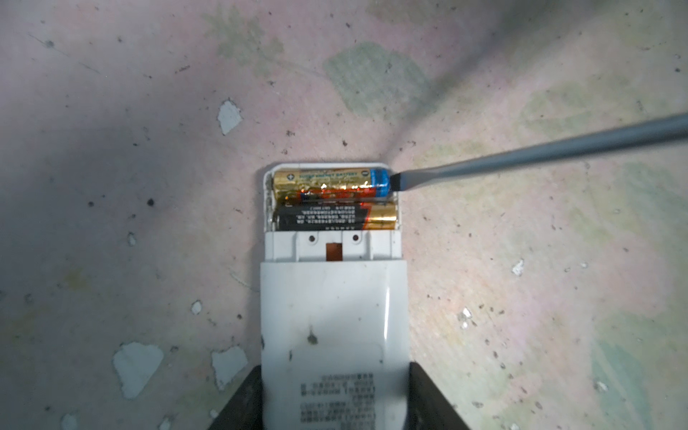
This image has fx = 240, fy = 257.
Q1. In three-dimensional space, how far apart are the surface at [380, 254] and the surface at [619, 89]? Tell me briefly.
A1. Estimated: 13.5 cm.

Q2. What is the distance between the camera and the surface at [142, 368]? Tell me briefly.
A2. Depth: 9.6 cm.

Q3. Please determine how far apart the surface at [273, 295] and the surface at [145, 330] are. Tell me briefly.
A3. Straight line: 5.9 cm.

Q4. Range to the surface at [380, 254]? Tell me briefly.
A4. Around 8.7 cm.

Q5. Distance of the surface at [272, 65] relative to the surface at [142, 368]? Tell me briefly.
A5. Around 12.7 cm, point to point.

Q6. Under 10 cm from the camera, the surface at [273, 295]? (yes/no)
A6. Yes

